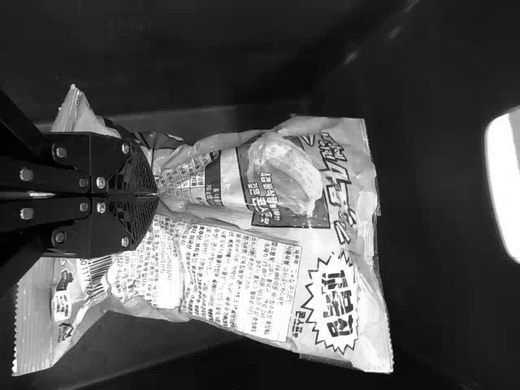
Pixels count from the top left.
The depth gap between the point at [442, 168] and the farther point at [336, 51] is 0.053 metres.
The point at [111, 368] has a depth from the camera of 0.281 metres.
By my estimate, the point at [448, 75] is 0.235 metres from the camera.
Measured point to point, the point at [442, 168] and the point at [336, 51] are 0.146 metres apart.
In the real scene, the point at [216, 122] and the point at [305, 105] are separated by 0.104 metres, point to point.
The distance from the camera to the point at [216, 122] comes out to 0.317 metres.
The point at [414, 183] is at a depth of 0.280 metres.
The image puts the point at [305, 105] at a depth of 0.353 metres.
